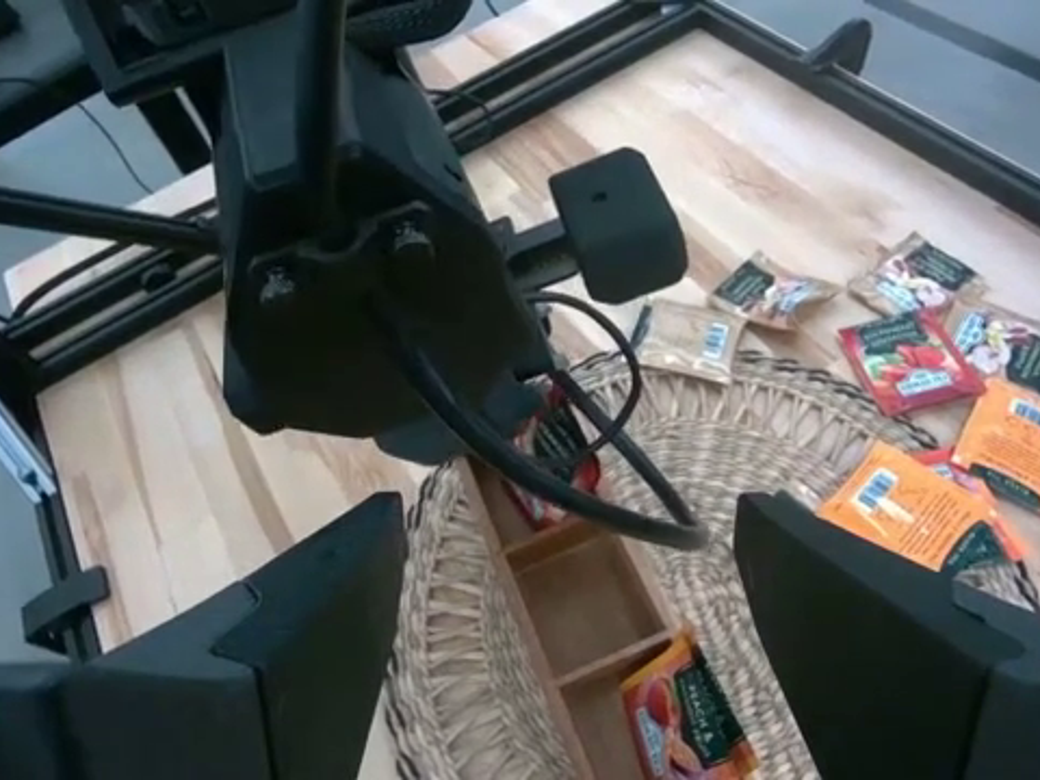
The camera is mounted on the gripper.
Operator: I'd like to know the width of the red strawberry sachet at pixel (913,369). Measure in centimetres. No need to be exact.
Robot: 7 cm
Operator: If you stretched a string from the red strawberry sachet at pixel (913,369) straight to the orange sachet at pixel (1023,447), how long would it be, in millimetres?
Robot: 78 mm
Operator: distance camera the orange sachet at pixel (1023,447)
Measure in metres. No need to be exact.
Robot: 0.43 m
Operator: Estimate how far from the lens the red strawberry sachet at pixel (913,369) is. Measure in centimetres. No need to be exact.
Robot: 47 cm
